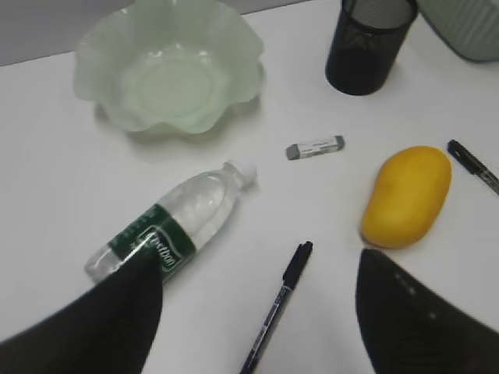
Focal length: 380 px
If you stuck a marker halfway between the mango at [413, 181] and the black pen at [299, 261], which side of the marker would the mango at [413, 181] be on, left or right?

right

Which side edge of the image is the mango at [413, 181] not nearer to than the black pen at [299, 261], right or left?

left

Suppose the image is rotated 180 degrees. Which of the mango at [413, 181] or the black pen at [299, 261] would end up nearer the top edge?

the black pen

